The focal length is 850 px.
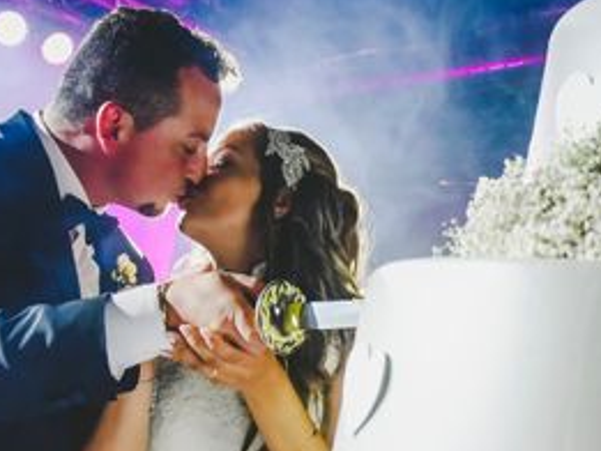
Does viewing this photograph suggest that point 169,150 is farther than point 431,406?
Yes

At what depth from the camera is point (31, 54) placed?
10639 mm

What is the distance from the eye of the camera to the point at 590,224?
143cm

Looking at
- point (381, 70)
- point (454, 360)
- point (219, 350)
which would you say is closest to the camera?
point (454, 360)

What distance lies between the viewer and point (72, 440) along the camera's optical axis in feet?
8.16

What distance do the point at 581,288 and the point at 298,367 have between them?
1.87 m

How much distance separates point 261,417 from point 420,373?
1334 mm

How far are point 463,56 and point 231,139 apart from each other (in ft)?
13.9

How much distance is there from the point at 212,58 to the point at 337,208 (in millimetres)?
681

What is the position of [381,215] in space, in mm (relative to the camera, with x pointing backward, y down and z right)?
(-9705, -106, 928)

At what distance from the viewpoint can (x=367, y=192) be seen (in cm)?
938

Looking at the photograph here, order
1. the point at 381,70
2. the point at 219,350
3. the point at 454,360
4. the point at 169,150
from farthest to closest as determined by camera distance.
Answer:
the point at 381,70, the point at 169,150, the point at 219,350, the point at 454,360

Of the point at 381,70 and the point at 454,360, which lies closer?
the point at 454,360

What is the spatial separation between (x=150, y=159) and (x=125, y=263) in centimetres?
34

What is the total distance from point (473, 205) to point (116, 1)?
7562 mm

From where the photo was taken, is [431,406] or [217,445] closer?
[431,406]

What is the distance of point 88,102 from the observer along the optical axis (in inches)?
110

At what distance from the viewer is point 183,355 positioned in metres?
2.22

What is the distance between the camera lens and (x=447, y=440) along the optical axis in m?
1.31

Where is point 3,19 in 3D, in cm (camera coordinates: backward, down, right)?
(-904, -196, -283)

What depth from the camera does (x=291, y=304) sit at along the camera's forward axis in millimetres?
2037

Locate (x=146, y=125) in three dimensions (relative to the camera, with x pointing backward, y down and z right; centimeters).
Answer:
(-277, -30, -46)

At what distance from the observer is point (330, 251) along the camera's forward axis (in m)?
3.14
